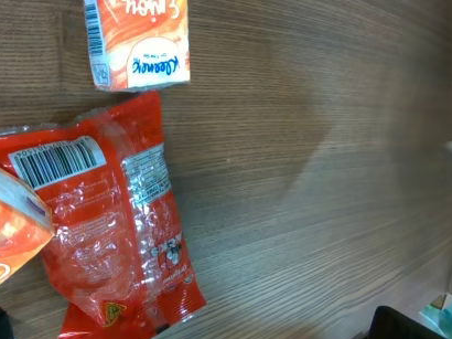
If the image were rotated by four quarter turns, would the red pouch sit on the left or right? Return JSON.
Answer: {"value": "left"}
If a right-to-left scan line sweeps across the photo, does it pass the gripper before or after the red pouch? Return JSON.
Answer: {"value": "before"}
